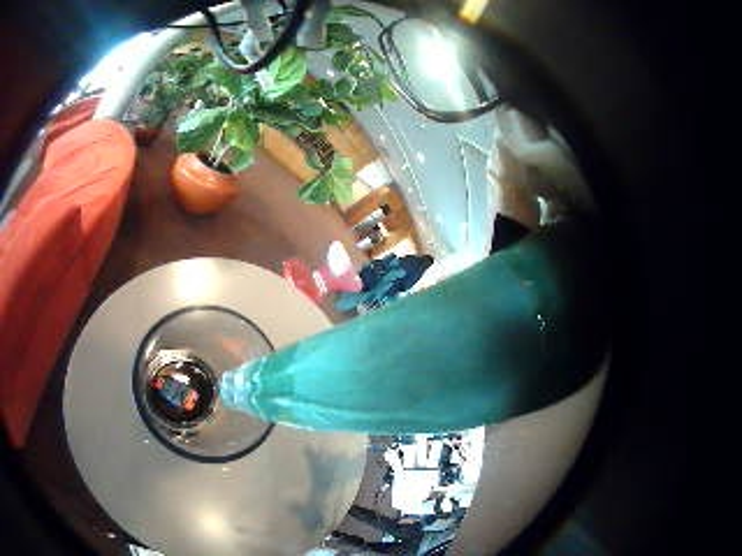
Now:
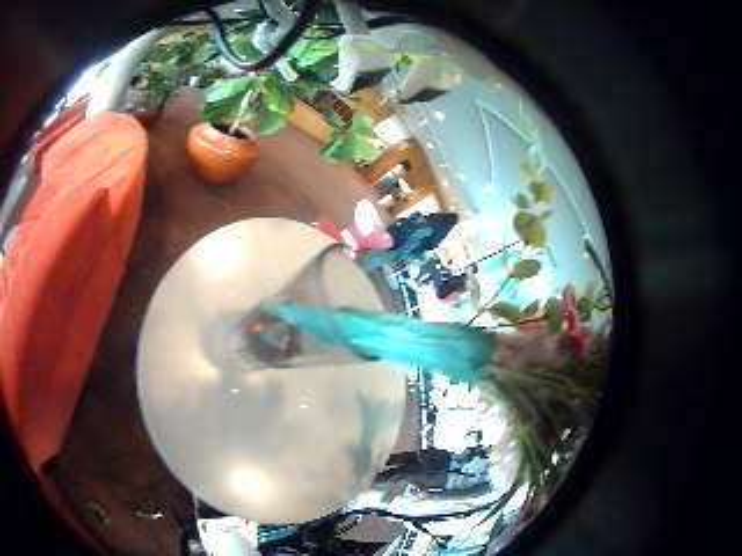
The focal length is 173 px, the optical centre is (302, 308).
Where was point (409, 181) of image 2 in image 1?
[387, 224]
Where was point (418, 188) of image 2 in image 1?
[396, 231]
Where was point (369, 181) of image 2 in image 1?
[349, 224]
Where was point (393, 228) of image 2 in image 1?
[367, 269]
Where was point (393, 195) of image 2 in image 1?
[371, 238]
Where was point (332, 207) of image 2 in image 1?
[308, 247]
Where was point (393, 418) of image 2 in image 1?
[349, 473]
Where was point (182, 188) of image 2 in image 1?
[161, 216]
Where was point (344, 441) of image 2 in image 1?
[289, 497]
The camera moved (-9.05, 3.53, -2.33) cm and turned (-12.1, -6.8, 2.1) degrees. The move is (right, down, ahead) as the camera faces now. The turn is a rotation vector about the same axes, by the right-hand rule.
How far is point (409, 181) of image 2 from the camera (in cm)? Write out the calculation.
In image 1: (387, 224)
Lens distortion: too large to triangulate
Estimated depth ≈ 453.6 cm
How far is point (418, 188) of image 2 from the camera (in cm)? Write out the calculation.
In image 1: (396, 231)
Lens distortion: too large to triangulate
Estimated depth ≈ 449.3 cm
